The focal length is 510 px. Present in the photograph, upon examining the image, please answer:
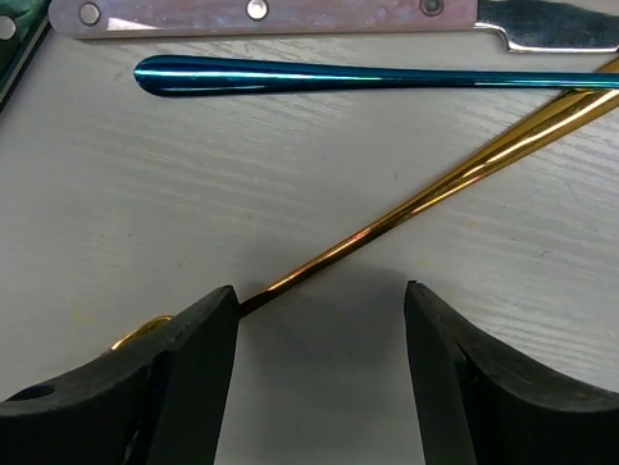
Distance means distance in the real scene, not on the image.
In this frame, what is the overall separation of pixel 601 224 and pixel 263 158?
0.10 metres

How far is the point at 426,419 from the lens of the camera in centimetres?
11.9

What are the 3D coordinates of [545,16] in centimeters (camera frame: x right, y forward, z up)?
(6.3, 13.0, 5.8)

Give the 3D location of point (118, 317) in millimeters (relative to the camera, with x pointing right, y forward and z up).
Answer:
(-60, 162, -27)

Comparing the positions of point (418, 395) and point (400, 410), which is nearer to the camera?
point (418, 395)

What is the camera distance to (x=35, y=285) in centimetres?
16.2

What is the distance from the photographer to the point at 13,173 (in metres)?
0.16

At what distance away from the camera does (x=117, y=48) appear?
0.476 feet

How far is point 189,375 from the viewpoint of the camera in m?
0.10

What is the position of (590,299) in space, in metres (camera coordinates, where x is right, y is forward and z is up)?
(0.084, 0.146, -0.020)

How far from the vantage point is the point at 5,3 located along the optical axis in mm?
139

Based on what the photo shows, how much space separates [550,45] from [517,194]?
4.1 centimetres

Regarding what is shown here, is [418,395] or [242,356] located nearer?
[418,395]

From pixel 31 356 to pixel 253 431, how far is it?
2.97 inches

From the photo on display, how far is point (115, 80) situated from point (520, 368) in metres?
0.13

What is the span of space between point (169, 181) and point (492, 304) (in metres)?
0.10

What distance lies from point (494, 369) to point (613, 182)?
0.09 metres

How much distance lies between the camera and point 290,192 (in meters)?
0.15

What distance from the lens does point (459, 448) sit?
86mm

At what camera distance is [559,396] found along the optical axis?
0.07 m
